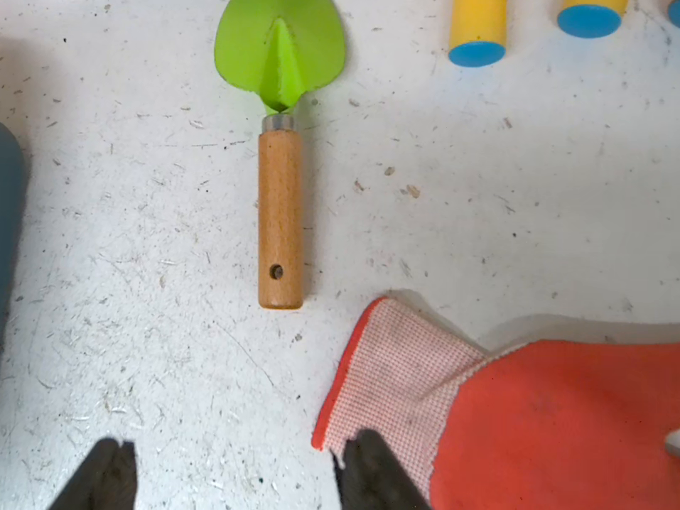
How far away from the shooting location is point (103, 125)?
260 millimetres

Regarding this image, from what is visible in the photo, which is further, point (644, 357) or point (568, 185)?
point (568, 185)

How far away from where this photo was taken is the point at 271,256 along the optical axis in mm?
222

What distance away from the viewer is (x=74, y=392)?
0.235 metres

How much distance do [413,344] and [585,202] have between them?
0.098m

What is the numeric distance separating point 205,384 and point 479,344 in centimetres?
12.7

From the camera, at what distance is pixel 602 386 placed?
0.721 ft

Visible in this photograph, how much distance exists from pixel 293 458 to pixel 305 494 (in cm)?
1.4

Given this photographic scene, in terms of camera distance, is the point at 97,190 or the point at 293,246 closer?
the point at 293,246

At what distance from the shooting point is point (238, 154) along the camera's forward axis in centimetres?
25.5

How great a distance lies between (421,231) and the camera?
246 mm

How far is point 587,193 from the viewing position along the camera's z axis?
247 mm

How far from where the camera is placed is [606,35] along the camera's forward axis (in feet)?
0.838

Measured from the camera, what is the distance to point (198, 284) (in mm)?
244

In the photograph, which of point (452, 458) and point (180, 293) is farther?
point (180, 293)

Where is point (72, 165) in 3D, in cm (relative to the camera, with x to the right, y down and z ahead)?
(-15.9, -4.9, 25.6)

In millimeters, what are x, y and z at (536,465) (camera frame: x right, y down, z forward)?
(71, 73, 217)

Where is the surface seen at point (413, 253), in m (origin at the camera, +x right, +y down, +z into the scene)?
(0.032, -0.002, 0.244)

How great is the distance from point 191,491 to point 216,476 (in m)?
0.014

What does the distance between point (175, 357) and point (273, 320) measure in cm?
5.3

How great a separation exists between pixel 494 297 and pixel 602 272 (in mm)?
45
